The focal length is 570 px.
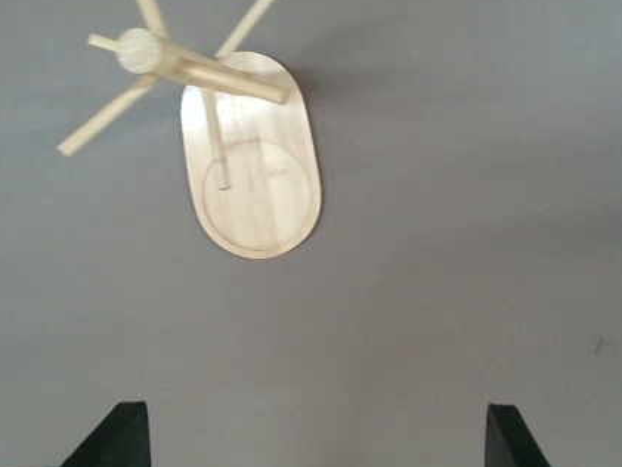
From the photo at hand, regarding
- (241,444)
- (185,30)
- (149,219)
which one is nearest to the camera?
(185,30)

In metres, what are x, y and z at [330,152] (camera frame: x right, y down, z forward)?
(0.021, -0.087, 0.614)

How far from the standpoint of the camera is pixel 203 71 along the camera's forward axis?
1.152 feet

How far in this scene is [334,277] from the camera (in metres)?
0.641

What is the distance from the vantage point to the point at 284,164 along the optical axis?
0.612 meters

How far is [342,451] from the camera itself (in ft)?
2.245

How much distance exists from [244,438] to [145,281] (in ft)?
0.718

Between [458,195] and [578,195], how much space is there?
0.131 m

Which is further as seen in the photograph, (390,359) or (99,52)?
(390,359)

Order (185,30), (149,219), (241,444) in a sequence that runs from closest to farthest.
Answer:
(185,30), (149,219), (241,444)

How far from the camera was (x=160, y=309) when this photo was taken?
2.177ft

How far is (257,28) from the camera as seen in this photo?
1.951 feet

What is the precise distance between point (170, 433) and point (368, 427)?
0.234m

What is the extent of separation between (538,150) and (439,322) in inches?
8.66

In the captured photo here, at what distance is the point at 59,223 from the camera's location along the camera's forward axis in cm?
65.1

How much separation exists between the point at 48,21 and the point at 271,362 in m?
0.438

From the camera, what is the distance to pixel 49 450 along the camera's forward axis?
2.325 feet

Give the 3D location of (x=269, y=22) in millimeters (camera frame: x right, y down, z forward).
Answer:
(-42, -218, 592)

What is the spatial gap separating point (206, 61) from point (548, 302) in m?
0.468

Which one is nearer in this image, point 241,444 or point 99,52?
point 99,52

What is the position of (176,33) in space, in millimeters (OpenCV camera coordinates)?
(-139, -209, 602)

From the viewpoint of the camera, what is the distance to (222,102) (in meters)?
0.603

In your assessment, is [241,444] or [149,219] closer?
[149,219]
